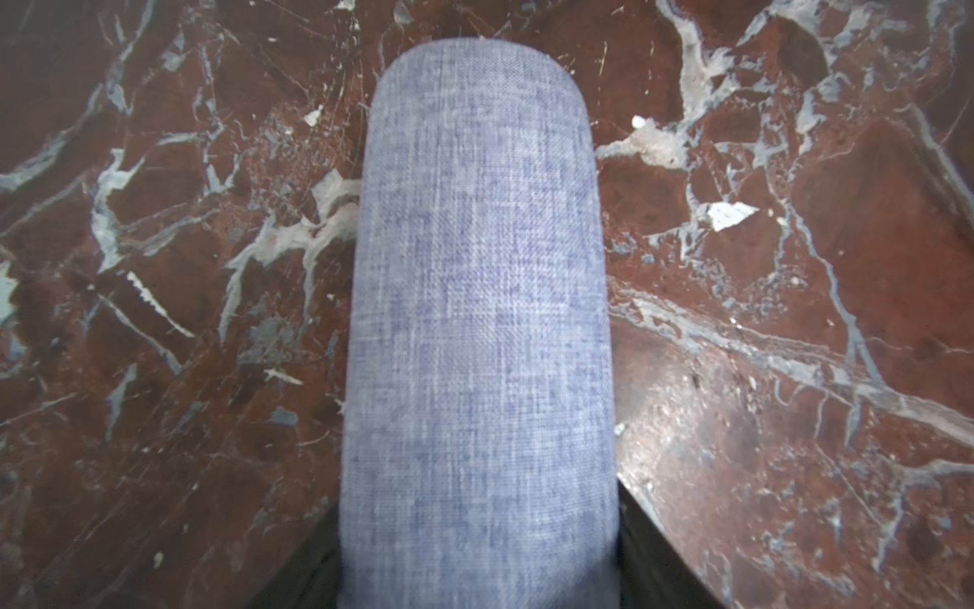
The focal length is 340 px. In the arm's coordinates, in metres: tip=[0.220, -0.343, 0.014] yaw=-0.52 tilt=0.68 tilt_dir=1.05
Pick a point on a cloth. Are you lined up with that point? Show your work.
Cloth: pixel (478, 518)
Where the gripper would land if lowered straight down: (485, 496)
Offset right in the picture ≈ -0.001 m
Offset up in the picture ≈ 0.005 m, ignoring height (the point only appears below the landing spot because of the viewpoint)
Picture right, in the arm's axes = (cos(yaw), sin(yaw)) = (cos(-0.52), sin(-0.52)) = (0.868, -0.497)
Picture up, in the arm's axes = (-sin(yaw), cos(yaw)) = (0.497, 0.868)
Move = offset right · picture right + offset up · picture up = -0.001 · (0.868, -0.497) + 0.005 · (0.497, 0.868) = (0.002, 0.005) m
New position = tip + move = (0.220, -0.343) + (0.002, 0.005) = (0.222, -0.338) m
Distance to move = √(0.002² + 0.005²) = 0.005 m
Lined up (within 0.02 m)? 0.005 < 0.02, so yes
